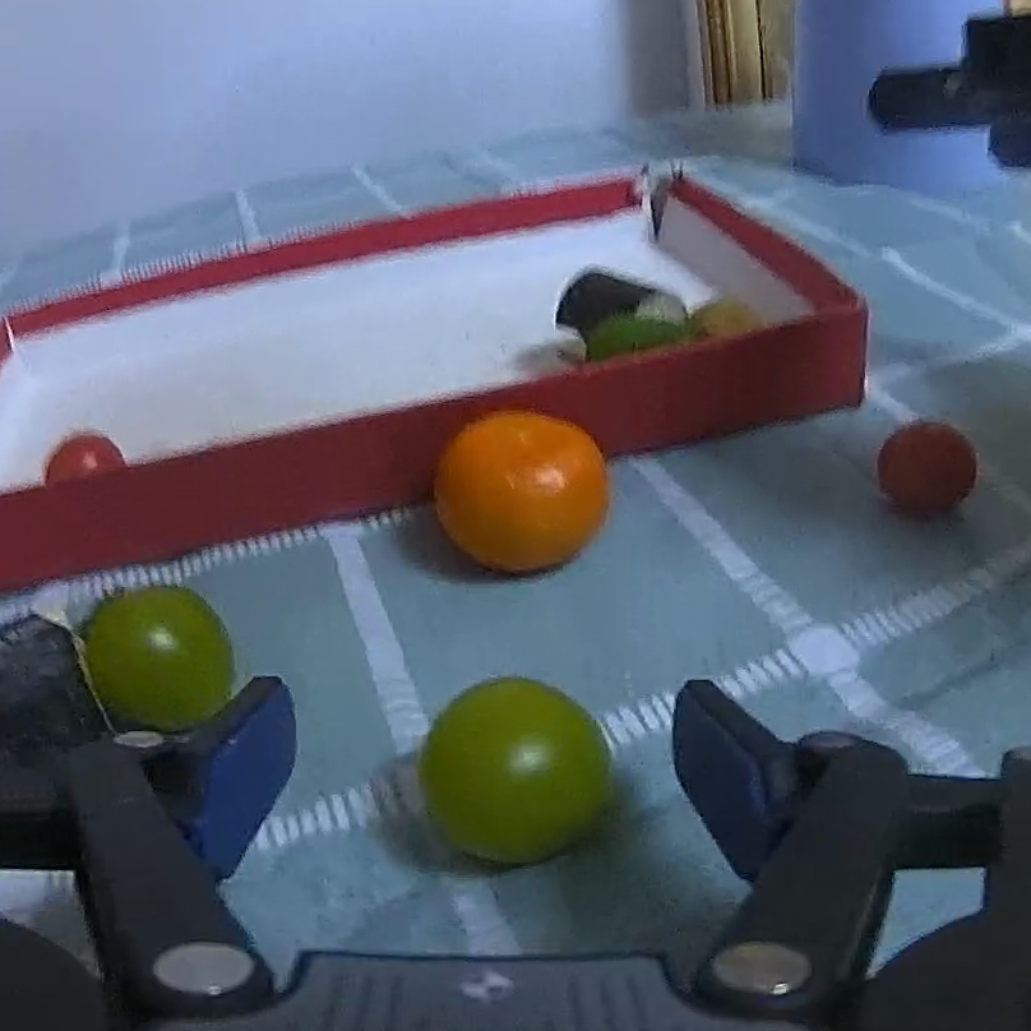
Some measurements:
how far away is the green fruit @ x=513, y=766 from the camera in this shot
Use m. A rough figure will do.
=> About 0.15 metres.
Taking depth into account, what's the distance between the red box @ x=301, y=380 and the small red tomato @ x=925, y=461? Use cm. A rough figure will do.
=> About 23 centimetres.
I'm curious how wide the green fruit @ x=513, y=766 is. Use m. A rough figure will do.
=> About 0.03 metres.
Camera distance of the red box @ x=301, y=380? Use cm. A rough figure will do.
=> About 36 centimetres.
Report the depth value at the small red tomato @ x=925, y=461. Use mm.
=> About 233 millimetres.
